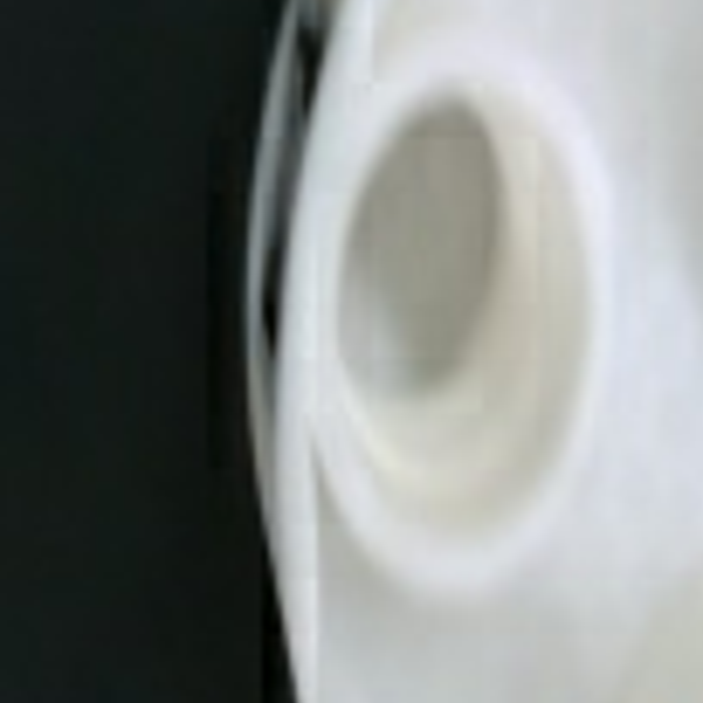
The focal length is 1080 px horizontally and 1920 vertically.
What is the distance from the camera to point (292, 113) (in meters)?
0.134

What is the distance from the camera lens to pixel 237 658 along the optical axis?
144 millimetres

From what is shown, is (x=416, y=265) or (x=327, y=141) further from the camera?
(x=416, y=265)

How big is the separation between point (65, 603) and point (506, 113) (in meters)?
0.066

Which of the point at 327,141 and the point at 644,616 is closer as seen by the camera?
the point at 327,141

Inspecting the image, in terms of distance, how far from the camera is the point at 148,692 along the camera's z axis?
0.143 m

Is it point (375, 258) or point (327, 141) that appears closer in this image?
point (327, 141)

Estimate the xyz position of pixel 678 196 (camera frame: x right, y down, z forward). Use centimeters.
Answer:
(4.0, -1.1, 14.1)

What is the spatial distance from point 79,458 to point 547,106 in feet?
0.208

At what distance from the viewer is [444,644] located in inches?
5.58

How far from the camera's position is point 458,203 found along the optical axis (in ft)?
0.448

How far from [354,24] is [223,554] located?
1.95 inches

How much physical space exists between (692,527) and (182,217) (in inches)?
2.73

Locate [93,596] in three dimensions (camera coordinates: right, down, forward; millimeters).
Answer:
(-33, 18, 140)

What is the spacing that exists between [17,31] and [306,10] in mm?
36

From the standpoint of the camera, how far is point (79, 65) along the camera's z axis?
13.1 cm

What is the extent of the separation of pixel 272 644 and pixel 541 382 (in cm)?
4.0

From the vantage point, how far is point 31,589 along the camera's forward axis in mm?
138

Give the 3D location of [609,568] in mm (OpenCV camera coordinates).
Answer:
(33, 15, 146)

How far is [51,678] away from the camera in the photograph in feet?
0.459

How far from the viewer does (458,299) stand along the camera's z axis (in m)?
0.138
